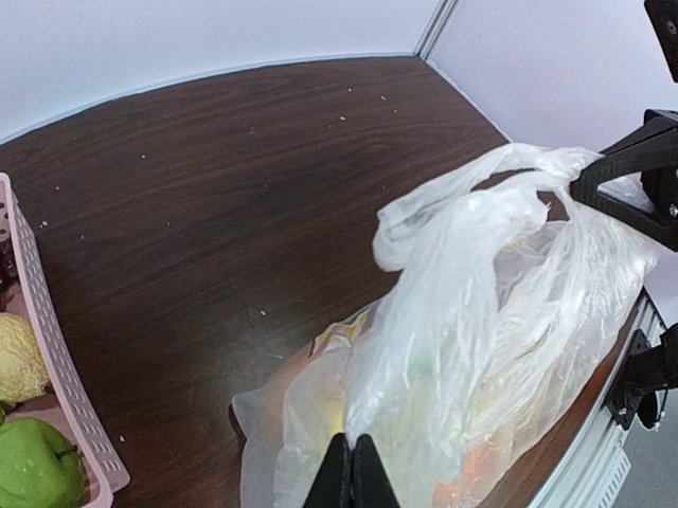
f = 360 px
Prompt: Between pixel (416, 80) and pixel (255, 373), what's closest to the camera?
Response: pixel (255, 373)

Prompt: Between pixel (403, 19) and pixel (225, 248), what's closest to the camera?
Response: pixel (225, 248)

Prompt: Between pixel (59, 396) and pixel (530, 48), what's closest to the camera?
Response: pixel (59, 396)

